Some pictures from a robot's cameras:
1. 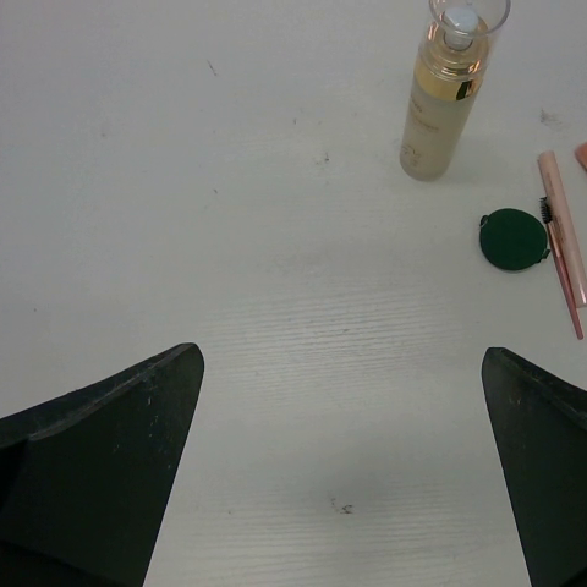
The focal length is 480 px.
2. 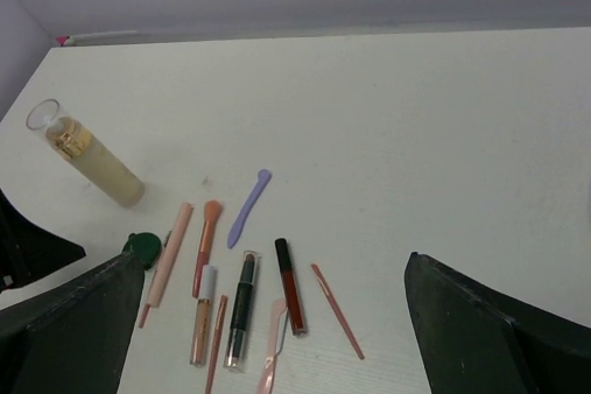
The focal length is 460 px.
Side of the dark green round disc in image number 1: right.
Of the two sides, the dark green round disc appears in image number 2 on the left.
